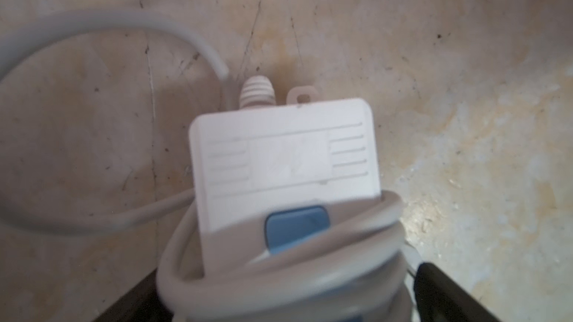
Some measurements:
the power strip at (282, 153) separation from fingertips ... 0.050 metres
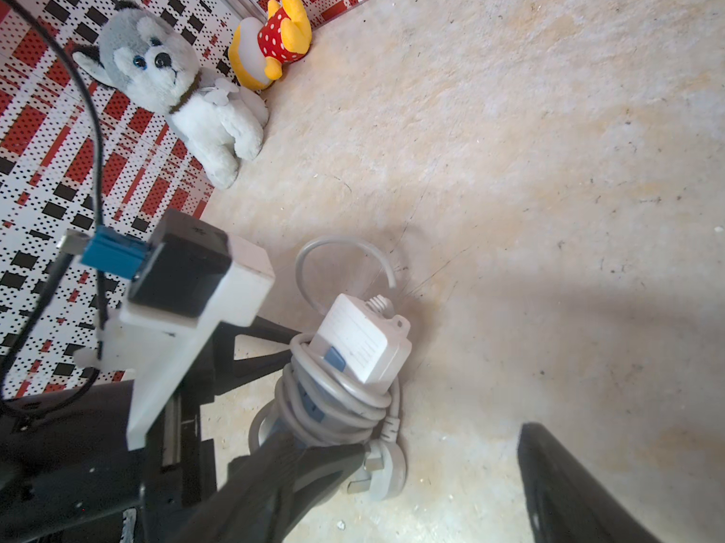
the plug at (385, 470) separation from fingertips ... 0.133 metres
